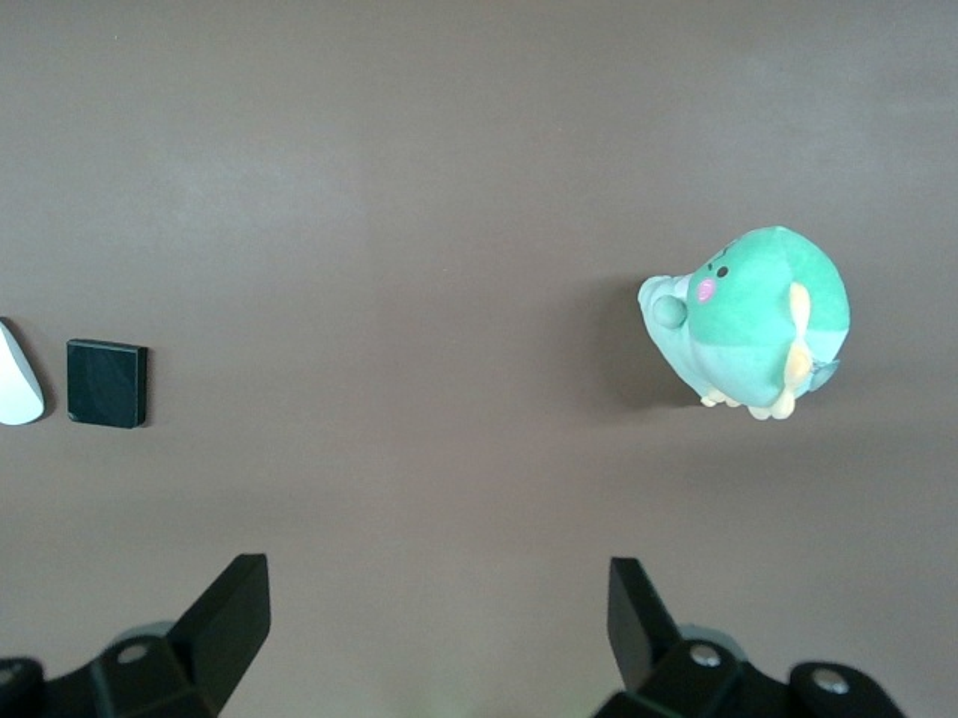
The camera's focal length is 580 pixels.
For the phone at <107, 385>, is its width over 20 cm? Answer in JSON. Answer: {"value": false}
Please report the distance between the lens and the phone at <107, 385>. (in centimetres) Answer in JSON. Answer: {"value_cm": 58}
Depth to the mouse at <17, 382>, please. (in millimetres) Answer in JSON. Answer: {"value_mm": 584}
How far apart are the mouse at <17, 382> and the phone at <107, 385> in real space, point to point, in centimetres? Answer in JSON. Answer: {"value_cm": 10}
